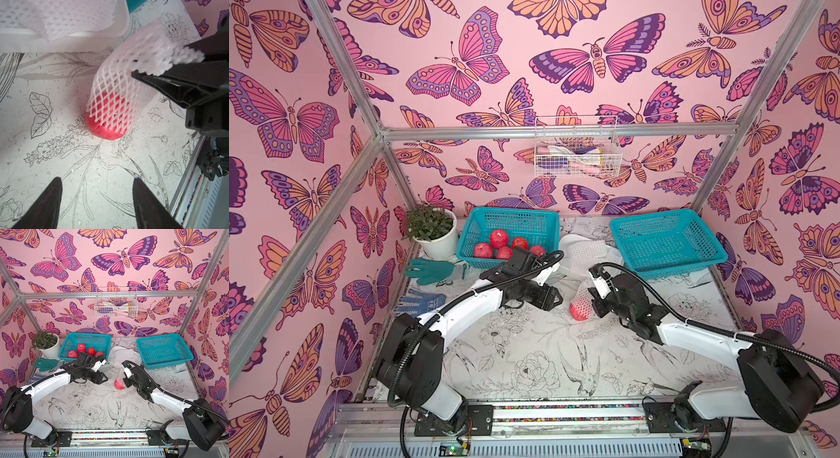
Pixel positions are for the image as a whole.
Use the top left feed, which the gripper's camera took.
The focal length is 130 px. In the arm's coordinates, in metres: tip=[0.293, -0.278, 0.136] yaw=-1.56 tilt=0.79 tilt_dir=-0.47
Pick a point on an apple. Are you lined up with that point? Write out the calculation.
Apple: at (105, 130)
Spot straight below the gripper: (65, 161)
Gap right in the picture: about 0.041 m
Gap up in the picture: about 0.044 m
Picture right, in the arm's axes = (cos(yaw), sin(yaw)) = (cos(-1.56), sin(-1.56)) = (0.011, -1.000)
Picture up, in the arm's axes = (-sin(yaw), cos(yaw)) = (1.000, 0.011)
Move = gap right * picture right + gap up * picture up = 0.041 * (0.011, -1.000) + 0.044 * (1.000, 0.011) = (0.044, -0.041) m
Target = tip + move = (0.293, -0.278) + (0.044, -0.041) = (0.337, -0.319) m
Distance to move = sqrt(0.044^2 + (-0.041)^2) = 0.060 m
Lined up (within 0.02 m)? 0.060 >= 0.02, so no
